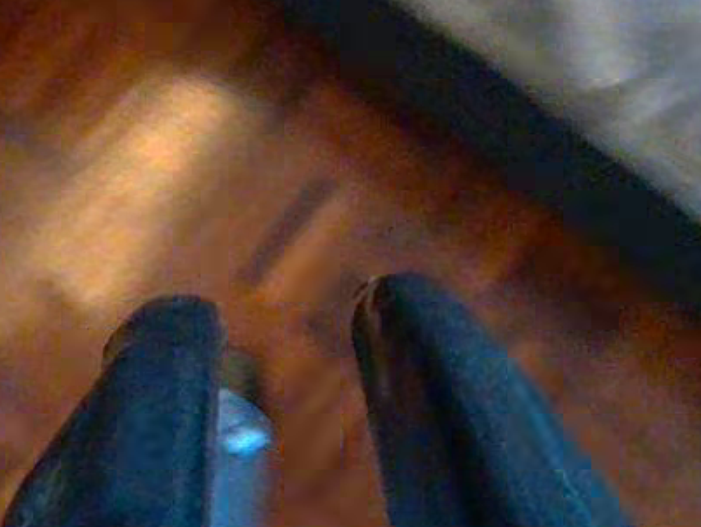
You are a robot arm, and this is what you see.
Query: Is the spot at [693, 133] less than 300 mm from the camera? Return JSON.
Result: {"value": false}
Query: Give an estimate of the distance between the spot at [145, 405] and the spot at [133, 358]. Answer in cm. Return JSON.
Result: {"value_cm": 0.9}
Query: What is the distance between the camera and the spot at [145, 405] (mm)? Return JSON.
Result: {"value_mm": 65}
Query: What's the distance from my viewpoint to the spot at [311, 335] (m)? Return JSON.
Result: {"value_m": 0.669}
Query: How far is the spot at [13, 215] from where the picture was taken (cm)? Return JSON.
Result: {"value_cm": 64.3}
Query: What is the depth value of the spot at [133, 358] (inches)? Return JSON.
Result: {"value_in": 2.9}
